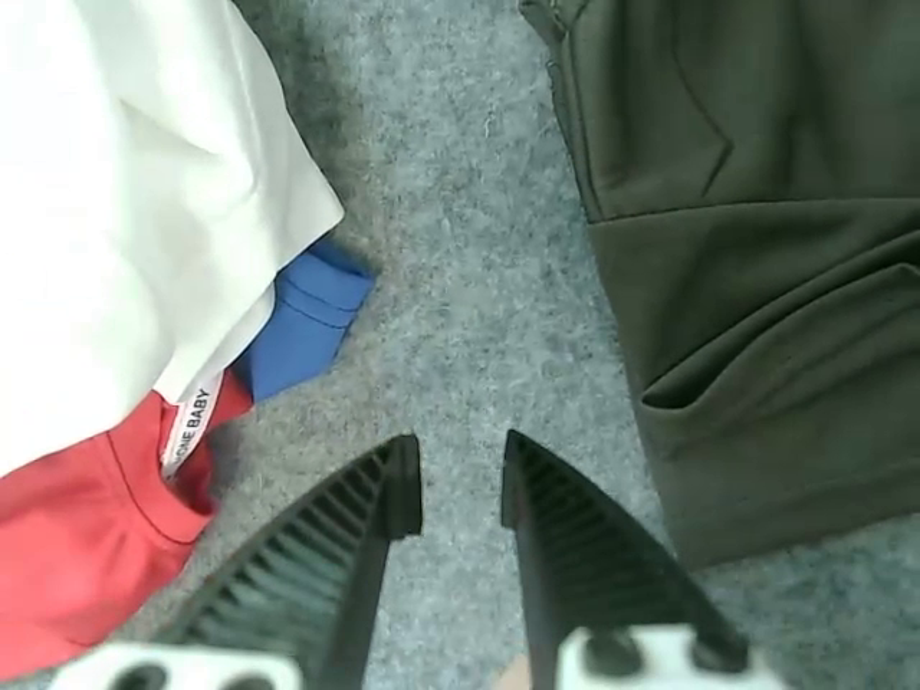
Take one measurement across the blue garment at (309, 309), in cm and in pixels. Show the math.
Actual size ≈ 5.5 cm
Endpoints: (262, 400), (342, 248)
Size in pixels = √((342 - 262)² + (400 - 248)²) = 172 px
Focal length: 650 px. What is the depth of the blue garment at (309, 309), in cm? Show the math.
Depth = focal length · actual size / size in pixels = 650 · 5.5 / 172 = 20.8 cm
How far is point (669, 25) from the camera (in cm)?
18.0
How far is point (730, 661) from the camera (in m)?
0.07
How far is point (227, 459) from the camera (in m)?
0.22
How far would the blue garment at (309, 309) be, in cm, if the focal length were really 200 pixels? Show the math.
Depth = focal length · actual size / size in pixels = 200 · 5.5 / 172 = 6.4 cm
